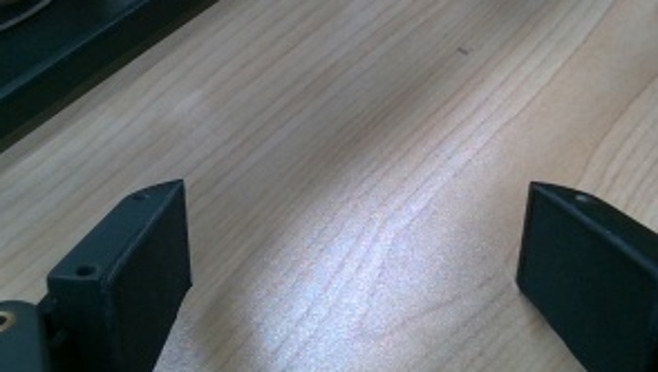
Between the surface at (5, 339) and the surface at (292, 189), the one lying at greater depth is the surface at (292, 189).
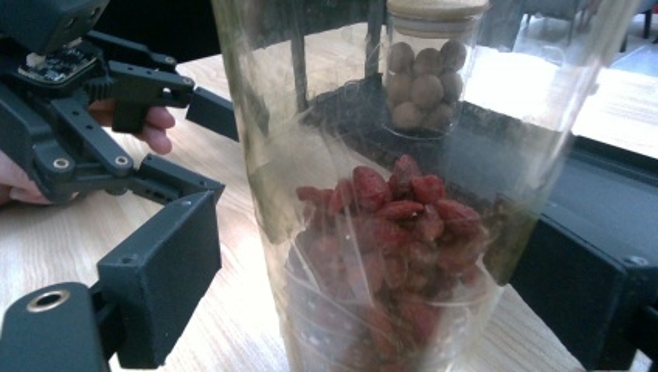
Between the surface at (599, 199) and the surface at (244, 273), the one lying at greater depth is the surface at (599, 199).
